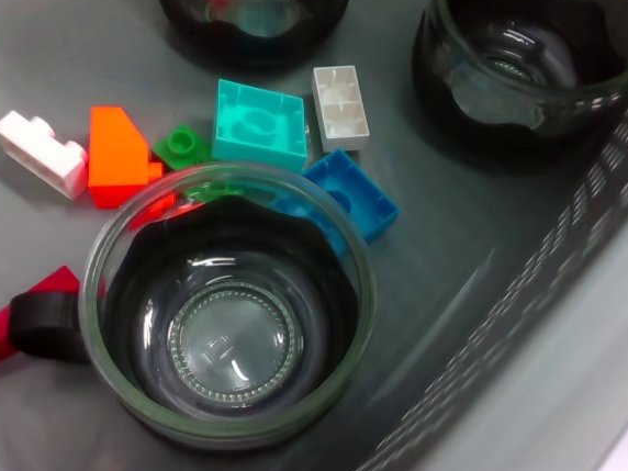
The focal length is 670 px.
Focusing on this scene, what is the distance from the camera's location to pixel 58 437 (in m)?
0.196

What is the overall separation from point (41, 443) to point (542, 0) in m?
0.233

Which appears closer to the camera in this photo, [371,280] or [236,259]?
[371,280]

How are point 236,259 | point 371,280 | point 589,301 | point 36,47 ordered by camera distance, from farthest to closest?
point 36,47, point 236,259, point 371,280, point 589,301

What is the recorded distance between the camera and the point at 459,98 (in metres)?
0.227

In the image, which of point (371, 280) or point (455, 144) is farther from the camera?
point (455, 144)

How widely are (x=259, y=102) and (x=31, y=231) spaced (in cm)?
9.1

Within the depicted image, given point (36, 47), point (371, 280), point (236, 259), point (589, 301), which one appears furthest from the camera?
point (36, 47)

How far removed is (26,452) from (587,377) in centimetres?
17.8

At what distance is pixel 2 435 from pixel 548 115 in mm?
193

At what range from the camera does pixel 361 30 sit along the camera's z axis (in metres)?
0.277

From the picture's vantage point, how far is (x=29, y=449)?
7.61 inches

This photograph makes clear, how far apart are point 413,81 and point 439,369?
0.105 m

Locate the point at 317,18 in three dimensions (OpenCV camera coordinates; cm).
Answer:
(0.1, -7.9, 24.2)

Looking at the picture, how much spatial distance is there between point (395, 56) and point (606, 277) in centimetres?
22.3

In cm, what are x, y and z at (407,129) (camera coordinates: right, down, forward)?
(3.6, -4.1, 25.8)

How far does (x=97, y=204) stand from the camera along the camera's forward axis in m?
0.226

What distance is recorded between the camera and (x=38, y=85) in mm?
249

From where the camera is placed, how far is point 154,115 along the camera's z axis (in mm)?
249

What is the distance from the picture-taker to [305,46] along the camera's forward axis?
0.253 meters

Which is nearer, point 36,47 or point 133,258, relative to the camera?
point 133,258

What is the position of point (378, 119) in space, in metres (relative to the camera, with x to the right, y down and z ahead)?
(0.025, -0.045, 0.259)

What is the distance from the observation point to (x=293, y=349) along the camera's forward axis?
0.210 meters
